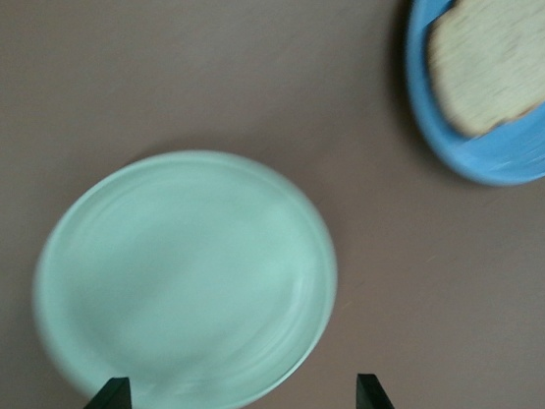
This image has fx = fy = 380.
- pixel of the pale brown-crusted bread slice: [503, 59]
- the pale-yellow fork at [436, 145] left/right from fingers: Can't see any pale-yellow fork
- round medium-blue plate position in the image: [503, 161]
